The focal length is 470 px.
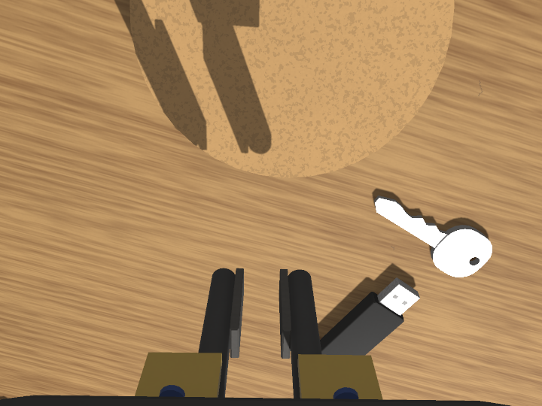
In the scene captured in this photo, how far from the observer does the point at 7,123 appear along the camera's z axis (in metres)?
0.169

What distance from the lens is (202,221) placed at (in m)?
0.185

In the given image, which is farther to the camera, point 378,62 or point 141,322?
point 141,322

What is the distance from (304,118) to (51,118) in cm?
9.0

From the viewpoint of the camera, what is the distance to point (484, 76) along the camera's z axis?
155 millimetres

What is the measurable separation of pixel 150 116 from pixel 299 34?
59 mm

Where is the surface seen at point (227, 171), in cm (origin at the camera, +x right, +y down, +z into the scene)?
(-1.6, -1.2, 17.4)

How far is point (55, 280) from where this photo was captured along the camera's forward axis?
0.201m

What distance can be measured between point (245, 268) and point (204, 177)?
0.142 ft

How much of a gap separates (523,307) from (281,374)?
111 mm

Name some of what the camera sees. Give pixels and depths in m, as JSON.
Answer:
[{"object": "coaster", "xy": [290, 75], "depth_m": 0.153}, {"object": "key", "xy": [443, 243], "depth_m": 0.182}, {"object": "USB stick", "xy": [369, 321], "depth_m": 0.196}]

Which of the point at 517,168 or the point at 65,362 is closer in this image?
the point at 517,168

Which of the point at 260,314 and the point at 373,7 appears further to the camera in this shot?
the point at 260,314

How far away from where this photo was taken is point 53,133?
170 millimetres

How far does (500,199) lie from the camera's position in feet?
0.577

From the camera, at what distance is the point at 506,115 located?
16.1 cm

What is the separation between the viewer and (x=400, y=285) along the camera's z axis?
189mm

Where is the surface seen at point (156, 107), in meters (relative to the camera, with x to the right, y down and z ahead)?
(-0.040, -0.034, 0.164)
